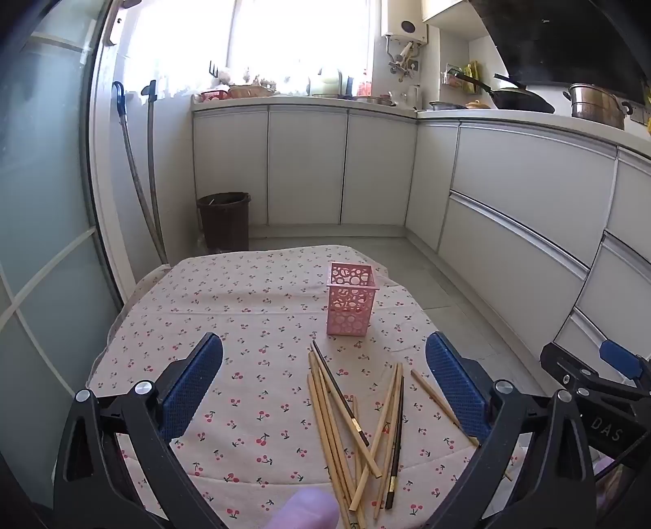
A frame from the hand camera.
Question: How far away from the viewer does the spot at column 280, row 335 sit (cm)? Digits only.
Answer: 40.5

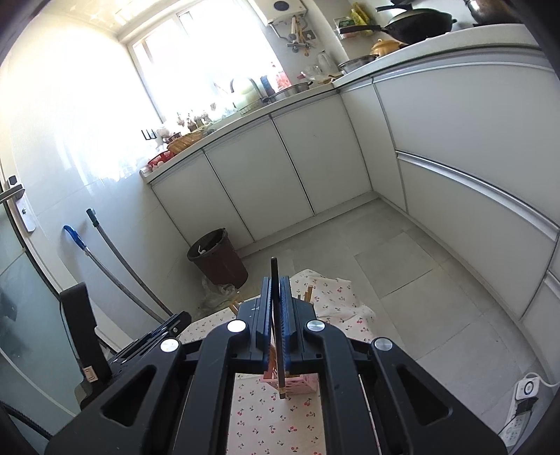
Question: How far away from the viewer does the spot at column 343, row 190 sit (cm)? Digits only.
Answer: 123.9

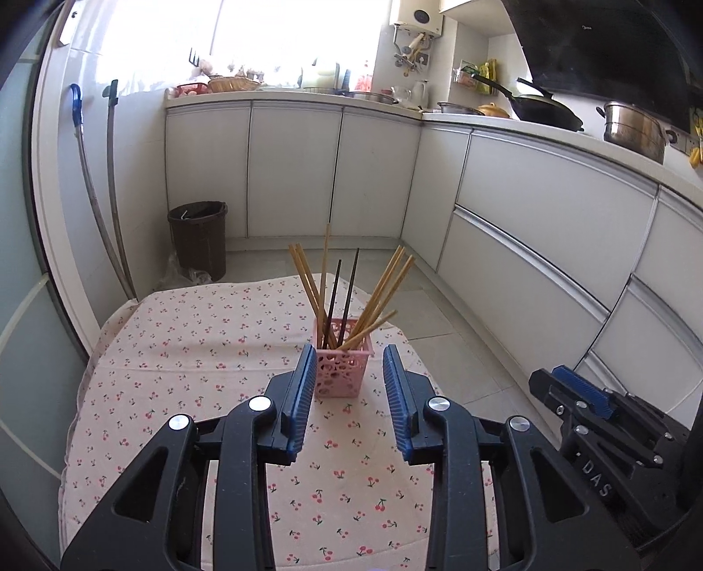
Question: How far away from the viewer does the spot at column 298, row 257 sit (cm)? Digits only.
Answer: 37.4

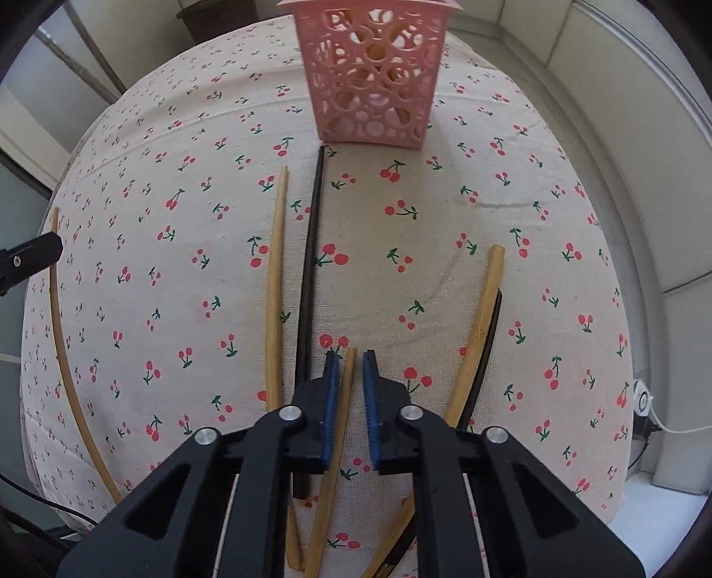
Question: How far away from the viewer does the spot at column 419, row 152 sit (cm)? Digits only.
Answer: 15.5

